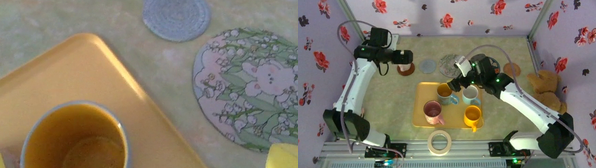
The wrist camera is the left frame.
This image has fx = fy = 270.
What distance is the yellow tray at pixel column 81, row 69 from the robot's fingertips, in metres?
0.284 m in a straight line.
